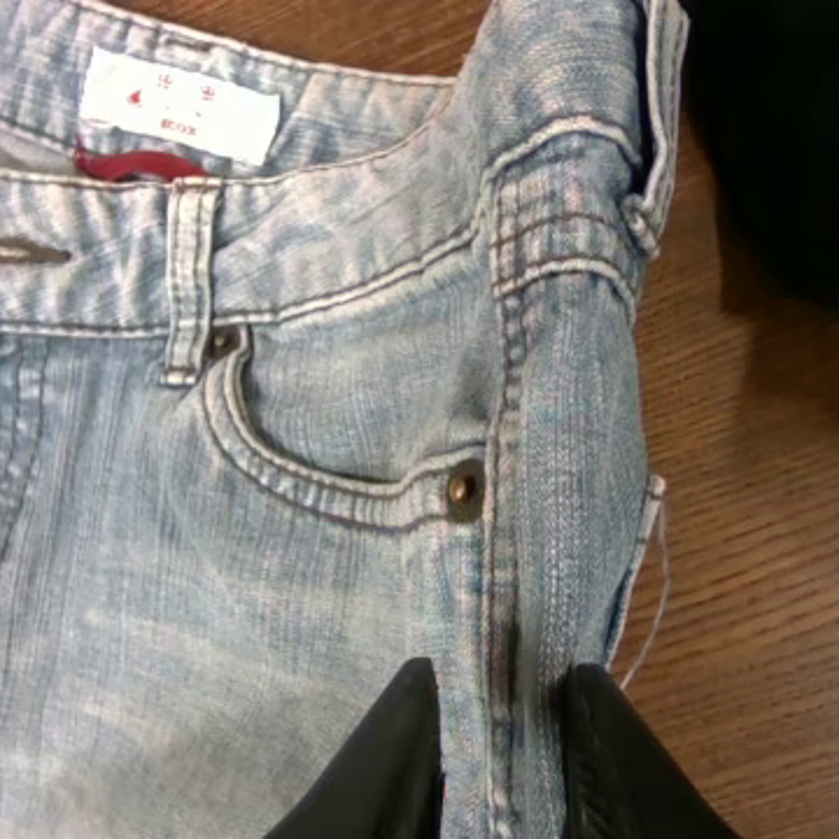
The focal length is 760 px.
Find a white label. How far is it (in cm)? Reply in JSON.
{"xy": [157, 101], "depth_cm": 19.4}
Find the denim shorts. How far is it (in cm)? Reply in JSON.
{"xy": [213, 450], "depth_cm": 18.9}
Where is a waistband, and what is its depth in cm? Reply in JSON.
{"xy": [297, 241], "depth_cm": 18.5}
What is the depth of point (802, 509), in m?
0.19
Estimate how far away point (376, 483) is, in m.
0.18
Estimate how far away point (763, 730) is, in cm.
18.9
